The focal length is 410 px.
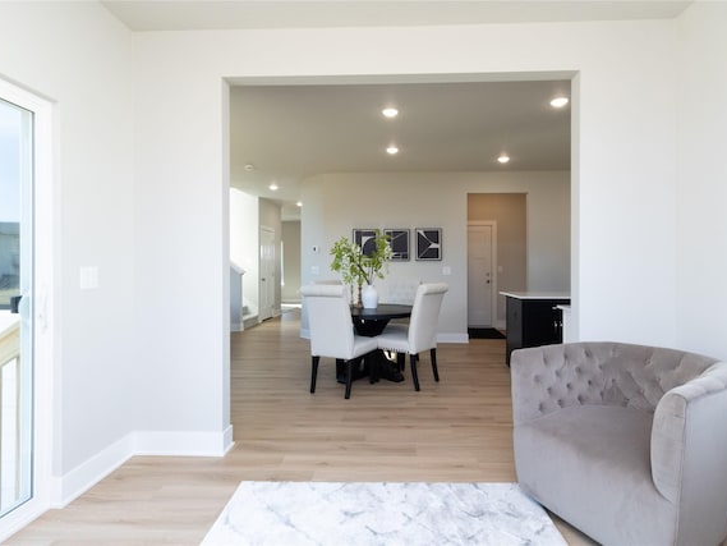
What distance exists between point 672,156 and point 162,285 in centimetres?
310

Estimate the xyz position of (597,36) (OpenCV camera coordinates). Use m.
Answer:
(1.37, -1.38, 2.36)

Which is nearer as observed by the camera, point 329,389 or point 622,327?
point 622,327

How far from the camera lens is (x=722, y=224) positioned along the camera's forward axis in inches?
78.1

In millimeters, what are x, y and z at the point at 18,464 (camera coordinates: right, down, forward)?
(-1575, 877, 1939)

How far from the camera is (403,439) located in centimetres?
271

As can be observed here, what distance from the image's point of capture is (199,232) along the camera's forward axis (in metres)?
2.53

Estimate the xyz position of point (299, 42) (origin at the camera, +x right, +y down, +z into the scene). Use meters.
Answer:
(-0.38, -1.39, 2.50)

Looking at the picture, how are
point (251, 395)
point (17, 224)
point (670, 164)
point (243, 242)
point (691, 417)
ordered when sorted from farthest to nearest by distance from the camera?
1. point (243, 242)
2. point (251, 395)
3. point (670, 164)
4. point (17, 224)
5. point (691, 417)

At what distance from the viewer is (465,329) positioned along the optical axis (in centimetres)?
618

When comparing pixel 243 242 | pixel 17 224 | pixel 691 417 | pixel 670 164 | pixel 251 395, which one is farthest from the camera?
pixel 243 242

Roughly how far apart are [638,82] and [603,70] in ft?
0.68

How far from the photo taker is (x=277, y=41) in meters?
2.51

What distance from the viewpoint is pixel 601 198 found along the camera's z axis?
2363 millimetres

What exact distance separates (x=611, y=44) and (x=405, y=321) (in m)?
3.93

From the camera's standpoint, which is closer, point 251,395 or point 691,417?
point 691,417

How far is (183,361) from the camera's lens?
2546mm

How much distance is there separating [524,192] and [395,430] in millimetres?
4647

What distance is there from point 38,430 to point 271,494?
1.14 m

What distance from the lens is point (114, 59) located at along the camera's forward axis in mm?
2412

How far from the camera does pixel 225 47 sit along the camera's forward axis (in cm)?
253

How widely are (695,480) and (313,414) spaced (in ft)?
7.83

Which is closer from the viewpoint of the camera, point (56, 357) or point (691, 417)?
point (691, 417)
